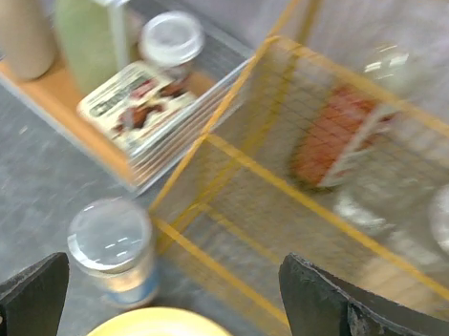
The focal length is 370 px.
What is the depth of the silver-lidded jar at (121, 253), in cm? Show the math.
True size ≈ 5.7 cm
Edges: (74, 259), (153, 249)
Size in the image = √((153 - 74)² + (259 - 249)²) = 80 px
Distance from the camera = focal length × true size / size in the image = 370 × 5.7 / 80 = 26.4 cm
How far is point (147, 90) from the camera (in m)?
0.445
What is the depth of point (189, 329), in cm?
36.6
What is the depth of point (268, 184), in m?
0.454
